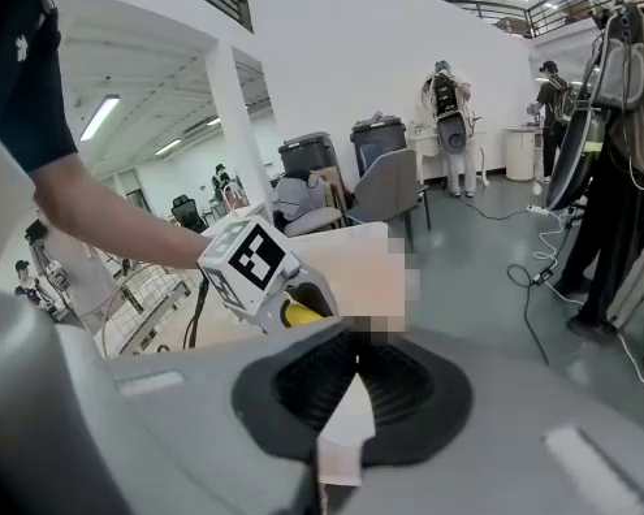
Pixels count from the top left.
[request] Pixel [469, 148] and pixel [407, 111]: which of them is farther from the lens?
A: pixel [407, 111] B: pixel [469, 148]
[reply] A
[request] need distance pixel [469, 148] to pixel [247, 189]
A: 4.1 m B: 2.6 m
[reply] B
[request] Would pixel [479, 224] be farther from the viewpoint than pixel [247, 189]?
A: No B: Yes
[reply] A
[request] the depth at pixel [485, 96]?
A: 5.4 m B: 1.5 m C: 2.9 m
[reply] B
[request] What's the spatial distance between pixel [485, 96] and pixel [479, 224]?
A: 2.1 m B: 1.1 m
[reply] A
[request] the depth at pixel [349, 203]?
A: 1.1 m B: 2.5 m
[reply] B
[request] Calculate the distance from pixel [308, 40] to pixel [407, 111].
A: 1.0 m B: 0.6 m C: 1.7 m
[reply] C
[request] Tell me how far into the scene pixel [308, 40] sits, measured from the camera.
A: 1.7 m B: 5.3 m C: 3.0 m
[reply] A
